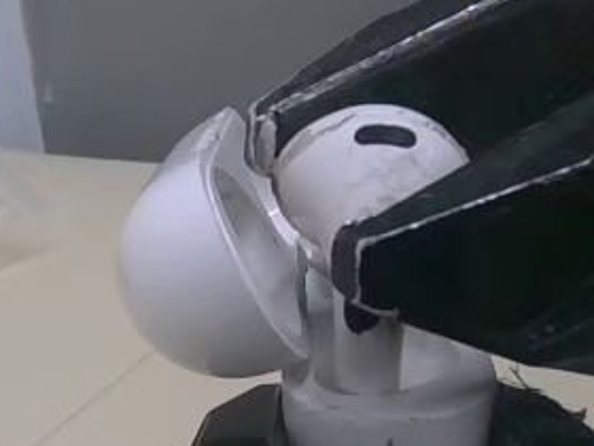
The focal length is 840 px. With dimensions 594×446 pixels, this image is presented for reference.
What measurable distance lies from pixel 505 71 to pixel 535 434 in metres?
0.039

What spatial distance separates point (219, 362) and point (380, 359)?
0.015 m

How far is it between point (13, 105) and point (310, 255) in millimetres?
815

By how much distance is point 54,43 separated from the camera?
833 millimetres

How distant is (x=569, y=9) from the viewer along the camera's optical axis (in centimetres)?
9.0

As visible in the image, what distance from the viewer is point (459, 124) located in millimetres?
90

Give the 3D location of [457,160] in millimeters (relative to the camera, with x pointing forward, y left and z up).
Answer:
(75, -14, 5)

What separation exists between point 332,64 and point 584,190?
3.3cm

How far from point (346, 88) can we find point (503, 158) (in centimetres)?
2.2

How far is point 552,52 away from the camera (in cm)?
9.1

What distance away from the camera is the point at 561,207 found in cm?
6.4

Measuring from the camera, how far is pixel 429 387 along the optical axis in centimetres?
7.3

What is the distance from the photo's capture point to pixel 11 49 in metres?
0.833

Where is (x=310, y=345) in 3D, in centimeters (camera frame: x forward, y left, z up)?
(7.6, -0.1, -1.1)

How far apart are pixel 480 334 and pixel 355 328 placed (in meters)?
0.011

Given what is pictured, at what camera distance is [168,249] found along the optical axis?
0.240 ft

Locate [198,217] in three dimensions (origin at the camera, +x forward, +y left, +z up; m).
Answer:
(0.072, 0.008, 0.000)

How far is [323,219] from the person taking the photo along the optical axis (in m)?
0.074
